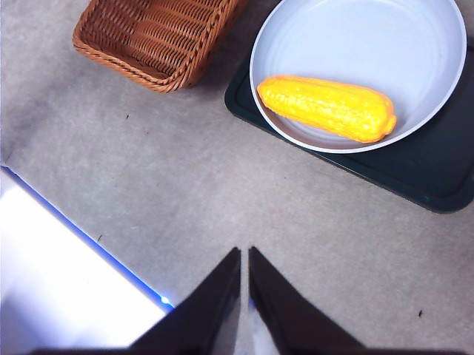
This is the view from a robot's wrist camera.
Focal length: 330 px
- Would the corn be narrow enough to fit between fingers spread 8cm apart? (Y/N)
= Y
- Going by the image alone, is the brown wicker basket located at 158,42 on the right or the left of the black tray located at 426,168?
= left
- How does the corn compare with the brown wicker basket located at 158,42 in distance from the camera? Answer farther or closer.
= closer
- Must the corn go left or right to be in the horizontal centre of the picture?
= left
- If the plate located at 401,48 marks the destination, how far should the corn located at 356,112 travel left/right, up/down and forward/back as the camera sees it? (Unit: centimetres)
= 5.8 right, then 7.1 up, then 4.2 forward
- When the black tray located at 426,168 is moved to the brown wicker basket located at 158,42, is the motion up or down in the image?
= up
